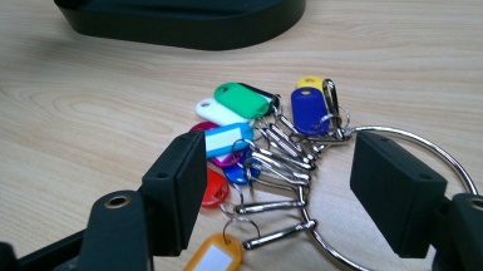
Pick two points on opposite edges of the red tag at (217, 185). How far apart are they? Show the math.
Actual size ≈ 1.9 cm
Edge pixels: (214, 207), (219, 173)
Size in the image = √((219 − 214)² + (207 − 173)²) = 34 px
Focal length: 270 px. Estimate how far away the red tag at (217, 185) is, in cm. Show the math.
Depth = focal length × actual size ÷ size in the image = 270 × 1.9 ÷ 34 = 15.1 cm
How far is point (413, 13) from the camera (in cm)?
24.6
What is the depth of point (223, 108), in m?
0.191
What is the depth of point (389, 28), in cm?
23.5
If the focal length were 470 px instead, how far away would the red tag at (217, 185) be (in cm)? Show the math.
Depth = focal length × actual size ÷ size in the image = 470 × 1.9 ÷ 34 = 26.3 cm
